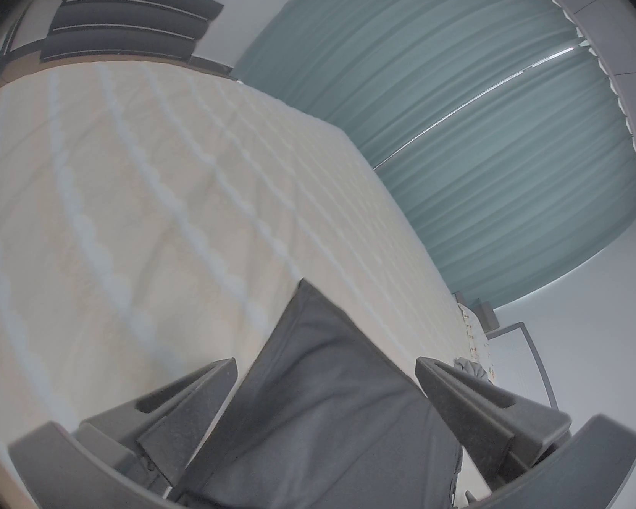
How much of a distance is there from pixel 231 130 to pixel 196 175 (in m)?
0.146

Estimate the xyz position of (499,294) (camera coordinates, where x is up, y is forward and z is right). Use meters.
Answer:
(-0.363, 1.439, 1.754)

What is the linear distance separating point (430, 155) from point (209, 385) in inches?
63.88

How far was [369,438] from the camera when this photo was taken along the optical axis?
6.62 inches

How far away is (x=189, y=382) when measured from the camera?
0.064 meters

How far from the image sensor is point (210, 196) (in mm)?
191

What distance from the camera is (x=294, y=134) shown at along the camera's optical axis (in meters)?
0.470

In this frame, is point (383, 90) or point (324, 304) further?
point (383, 90)

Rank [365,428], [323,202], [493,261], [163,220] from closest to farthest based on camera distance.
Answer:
[163,220] < [365,428] < [323,202] < [493,261]

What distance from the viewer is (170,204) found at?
153 mm

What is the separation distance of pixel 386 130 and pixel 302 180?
1282mm

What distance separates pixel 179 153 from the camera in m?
0.185

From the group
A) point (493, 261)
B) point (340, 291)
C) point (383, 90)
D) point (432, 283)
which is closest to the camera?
point (340, 291)

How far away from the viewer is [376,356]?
247 mm

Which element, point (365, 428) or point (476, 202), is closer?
point (365, 428)

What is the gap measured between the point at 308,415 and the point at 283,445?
35mm

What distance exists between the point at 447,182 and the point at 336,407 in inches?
62.59

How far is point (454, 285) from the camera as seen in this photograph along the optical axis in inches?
62.70

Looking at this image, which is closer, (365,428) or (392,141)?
(365,428)

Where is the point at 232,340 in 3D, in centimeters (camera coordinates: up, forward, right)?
(-6.7, 14.0, -6.7)

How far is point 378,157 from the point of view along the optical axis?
4.471 ft

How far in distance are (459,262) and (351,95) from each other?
1.602 meters

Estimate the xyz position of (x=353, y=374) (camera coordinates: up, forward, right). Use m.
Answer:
(-0.138, 0.203, 0.041)
